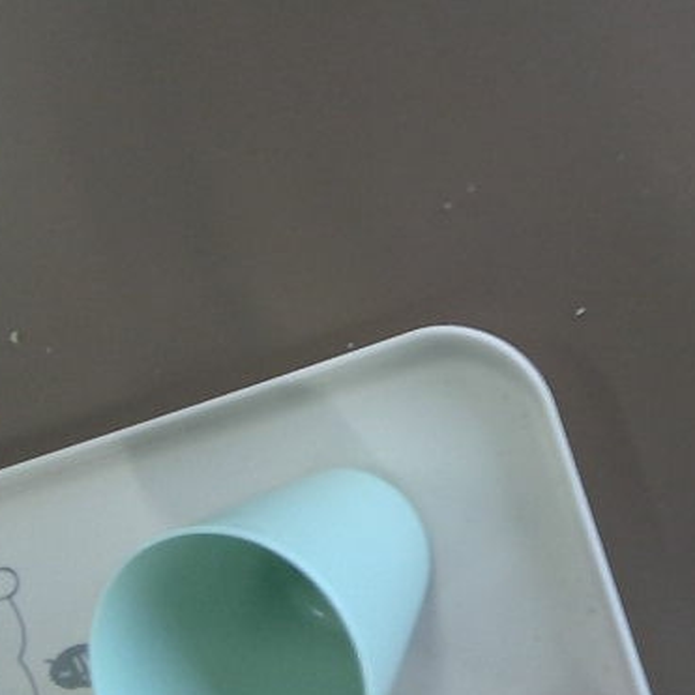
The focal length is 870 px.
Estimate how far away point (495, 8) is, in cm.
26.7
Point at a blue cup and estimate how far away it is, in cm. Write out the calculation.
Pixel: (321, 540)
Edges: (103, 593), (424, 593)
Apparent size = 424 - 103 = 321 px
Real size ≈ 9.1 cm
Depth = focal length * real size / apparent size = 870 * 9.1 / 321 = 24.7 cm
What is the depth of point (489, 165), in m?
0.27
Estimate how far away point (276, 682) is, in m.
0.26
